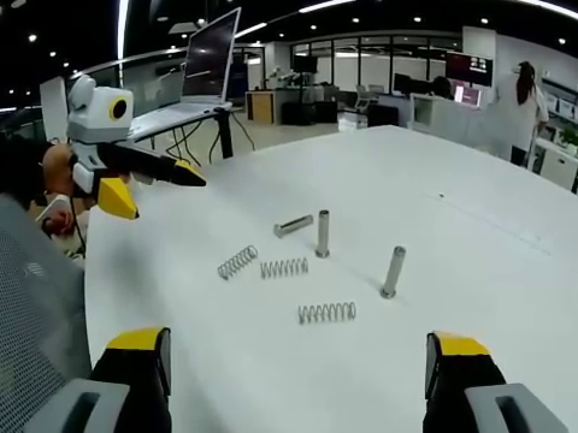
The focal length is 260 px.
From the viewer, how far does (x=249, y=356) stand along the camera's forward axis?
0.186 metres

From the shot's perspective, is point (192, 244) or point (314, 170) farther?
point (314, 170)

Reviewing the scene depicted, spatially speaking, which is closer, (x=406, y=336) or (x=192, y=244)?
(x=406, y=336)

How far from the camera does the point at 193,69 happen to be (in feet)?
2.096

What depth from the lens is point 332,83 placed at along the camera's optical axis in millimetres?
5444

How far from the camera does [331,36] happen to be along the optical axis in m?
4.924

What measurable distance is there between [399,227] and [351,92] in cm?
587.5

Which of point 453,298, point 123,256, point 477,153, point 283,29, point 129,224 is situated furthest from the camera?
point 283,29

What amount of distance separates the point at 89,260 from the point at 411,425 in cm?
43.9

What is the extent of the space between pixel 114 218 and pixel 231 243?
274 millimetres

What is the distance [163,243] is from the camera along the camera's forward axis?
33.1 cm

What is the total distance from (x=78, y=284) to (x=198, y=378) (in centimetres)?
23.6

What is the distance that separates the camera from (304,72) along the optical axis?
4.411 meters

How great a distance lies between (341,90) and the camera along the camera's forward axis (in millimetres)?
5315

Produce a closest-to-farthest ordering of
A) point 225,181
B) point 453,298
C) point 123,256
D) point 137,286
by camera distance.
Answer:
point 453,298, point 137,286, point 123,256, point 225,181

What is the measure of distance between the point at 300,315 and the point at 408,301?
0.111m

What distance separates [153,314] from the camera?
0.223 metres

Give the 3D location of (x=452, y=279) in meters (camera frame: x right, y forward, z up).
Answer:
(0.188, 0.245, -0.072)

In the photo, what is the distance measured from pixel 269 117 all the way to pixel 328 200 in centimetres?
482.6

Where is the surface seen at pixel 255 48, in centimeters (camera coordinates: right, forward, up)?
(-83.0, 525.6, 413.7)

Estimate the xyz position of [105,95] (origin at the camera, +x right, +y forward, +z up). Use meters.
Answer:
(-0.195, 0.196, 0.130)

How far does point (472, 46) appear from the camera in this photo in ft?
10.757

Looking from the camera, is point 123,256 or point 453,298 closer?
point 453,298
